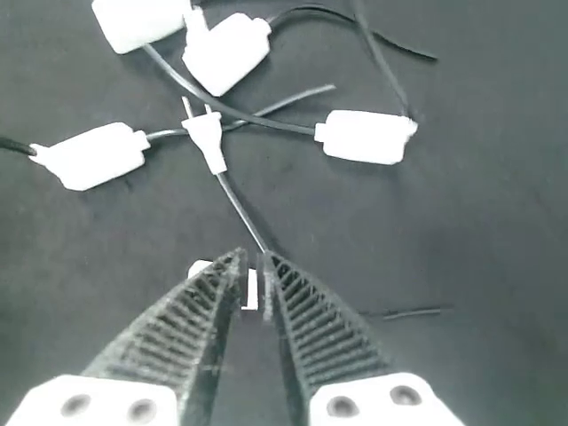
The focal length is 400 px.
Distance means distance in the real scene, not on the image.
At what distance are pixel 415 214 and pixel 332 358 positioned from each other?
219 mm

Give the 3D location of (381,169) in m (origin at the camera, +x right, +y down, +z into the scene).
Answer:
(0.073, -0.026, 0.286)

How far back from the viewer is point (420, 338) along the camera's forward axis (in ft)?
0.941

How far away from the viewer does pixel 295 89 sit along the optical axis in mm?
282

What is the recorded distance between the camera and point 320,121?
0.283 m

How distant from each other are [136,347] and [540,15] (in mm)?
349

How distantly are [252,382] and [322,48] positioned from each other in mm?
237

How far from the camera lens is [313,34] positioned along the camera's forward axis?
283 mm

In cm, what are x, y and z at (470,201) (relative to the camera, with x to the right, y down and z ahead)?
(13.8, -0.4, 29.1)

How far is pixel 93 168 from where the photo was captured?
25.2cm

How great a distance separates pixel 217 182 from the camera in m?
0.278

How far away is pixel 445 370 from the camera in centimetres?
28.8

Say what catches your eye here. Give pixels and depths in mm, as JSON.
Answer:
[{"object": "white plug", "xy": [205, 135], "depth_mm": 272}]

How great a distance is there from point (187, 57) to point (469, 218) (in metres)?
0.223

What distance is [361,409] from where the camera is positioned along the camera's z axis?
7.3cm
